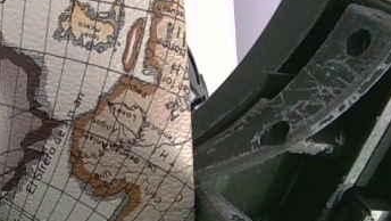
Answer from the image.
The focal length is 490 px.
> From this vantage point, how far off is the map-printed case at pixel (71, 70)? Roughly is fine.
12 centimeters
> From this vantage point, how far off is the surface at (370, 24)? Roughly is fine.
14 centimeters
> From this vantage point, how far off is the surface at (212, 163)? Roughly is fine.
15 centimeters
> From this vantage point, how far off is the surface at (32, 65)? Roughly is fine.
12 centimeters
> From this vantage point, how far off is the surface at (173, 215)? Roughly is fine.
13 centimeters
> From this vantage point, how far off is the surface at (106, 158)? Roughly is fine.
13 centimeters
